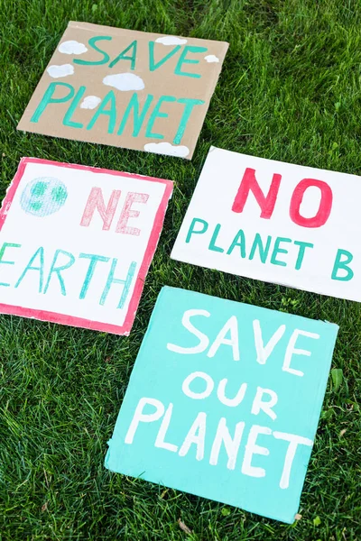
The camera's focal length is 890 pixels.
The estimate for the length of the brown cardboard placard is 0.5 meters.
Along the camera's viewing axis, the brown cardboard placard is 2.5 meters out.
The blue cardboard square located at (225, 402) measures 0.4 meters across.
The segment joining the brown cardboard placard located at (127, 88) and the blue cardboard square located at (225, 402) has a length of 1.0 meters.
